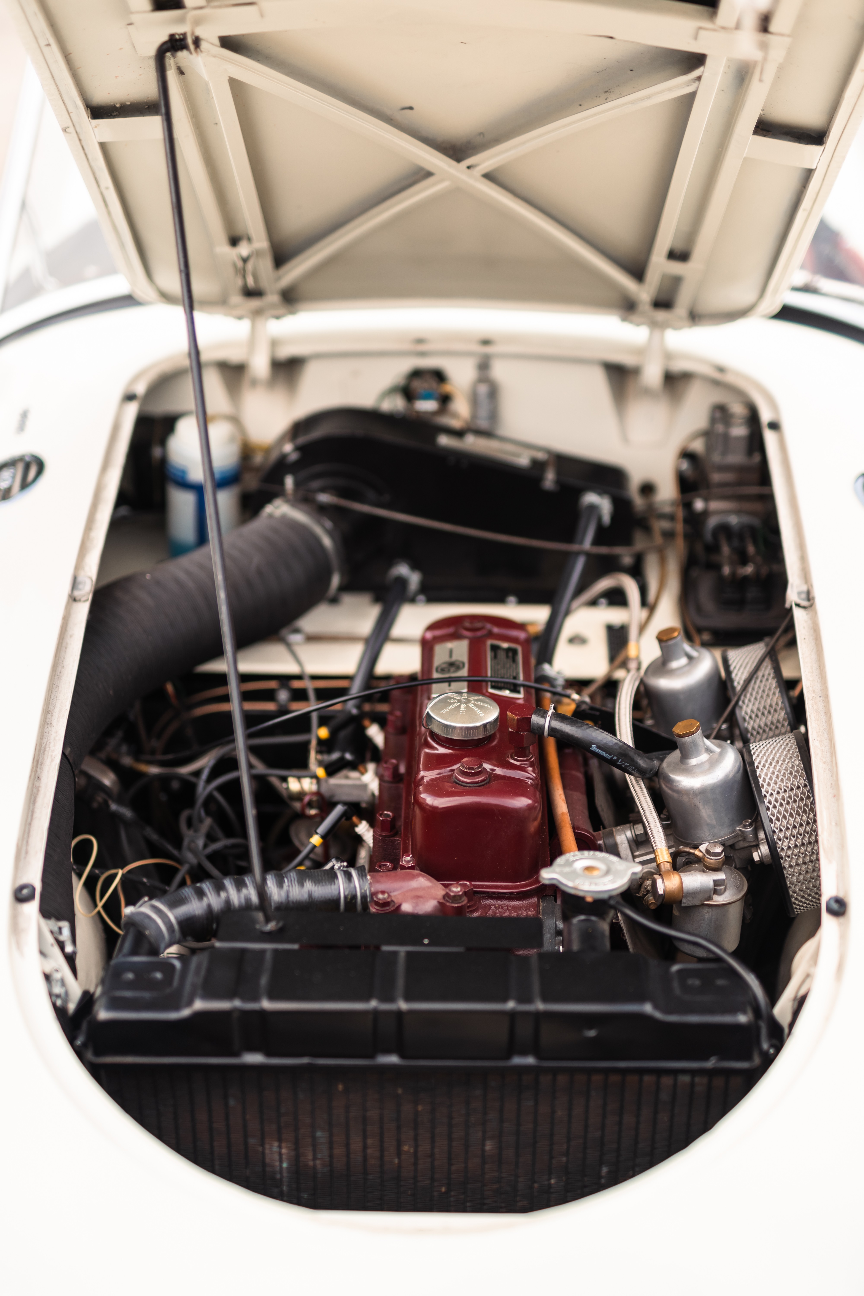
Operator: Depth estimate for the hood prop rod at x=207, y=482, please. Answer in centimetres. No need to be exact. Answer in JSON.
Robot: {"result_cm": 131}
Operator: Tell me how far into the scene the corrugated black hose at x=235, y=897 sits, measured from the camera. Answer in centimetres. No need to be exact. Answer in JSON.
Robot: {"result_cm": 127}
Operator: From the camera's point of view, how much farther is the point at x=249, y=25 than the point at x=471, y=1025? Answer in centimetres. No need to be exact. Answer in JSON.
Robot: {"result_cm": 30}
